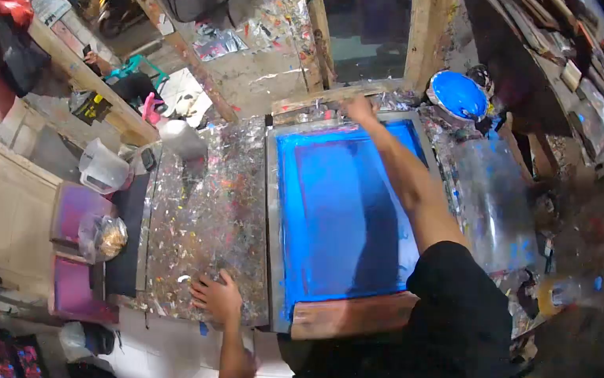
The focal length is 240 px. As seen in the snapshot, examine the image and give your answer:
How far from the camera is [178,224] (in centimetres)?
65.2

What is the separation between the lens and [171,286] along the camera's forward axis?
57.7 centimetres

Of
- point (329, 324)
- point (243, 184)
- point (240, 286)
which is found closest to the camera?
point (329, 324)

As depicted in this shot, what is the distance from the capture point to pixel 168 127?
1.971ft

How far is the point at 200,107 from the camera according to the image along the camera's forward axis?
167.6cm

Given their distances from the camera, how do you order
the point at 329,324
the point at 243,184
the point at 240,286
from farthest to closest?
the point at 243,184 > the point at 240,286 > the point at 329,324

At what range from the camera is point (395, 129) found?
24.30 inches

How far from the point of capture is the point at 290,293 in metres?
0.52

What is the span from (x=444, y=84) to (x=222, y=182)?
755 millimetres

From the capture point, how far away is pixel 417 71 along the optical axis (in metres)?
0.73

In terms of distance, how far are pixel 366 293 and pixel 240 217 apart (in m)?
0.38

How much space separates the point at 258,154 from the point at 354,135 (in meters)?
0.28

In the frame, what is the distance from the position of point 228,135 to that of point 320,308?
1.897 ft

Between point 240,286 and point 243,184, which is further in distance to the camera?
point 243,184

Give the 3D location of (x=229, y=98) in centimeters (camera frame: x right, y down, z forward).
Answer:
(-23.4, -30.4, 74.1)

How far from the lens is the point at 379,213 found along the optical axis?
0.56 metres

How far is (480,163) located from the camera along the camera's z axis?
1.640 feet

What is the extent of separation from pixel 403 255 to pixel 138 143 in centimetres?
97.6

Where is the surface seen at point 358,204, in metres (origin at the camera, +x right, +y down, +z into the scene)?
(0.139, 0.036, 0.586)

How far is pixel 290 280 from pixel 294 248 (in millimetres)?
79

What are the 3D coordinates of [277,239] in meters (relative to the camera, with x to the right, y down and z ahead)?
(-0.058, 0.120, 0.568)

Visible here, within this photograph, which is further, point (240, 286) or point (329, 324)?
point (240, 286)
